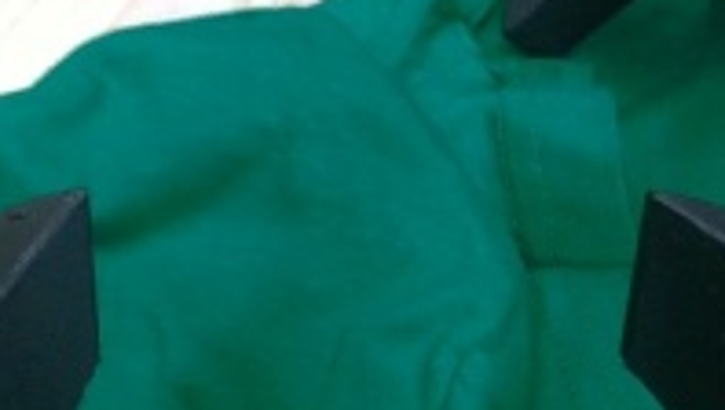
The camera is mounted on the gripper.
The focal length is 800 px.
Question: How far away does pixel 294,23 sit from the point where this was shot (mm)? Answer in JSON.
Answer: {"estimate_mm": 151}

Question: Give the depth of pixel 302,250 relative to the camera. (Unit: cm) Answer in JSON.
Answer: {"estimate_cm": 13.5}

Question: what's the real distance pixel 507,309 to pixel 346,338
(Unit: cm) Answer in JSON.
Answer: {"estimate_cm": 2.7}

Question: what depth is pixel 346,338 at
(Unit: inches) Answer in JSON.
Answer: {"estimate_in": 5.1}

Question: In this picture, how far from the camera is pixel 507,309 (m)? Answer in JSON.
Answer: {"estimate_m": 0.135}

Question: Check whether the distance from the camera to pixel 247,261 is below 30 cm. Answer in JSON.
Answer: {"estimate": true}

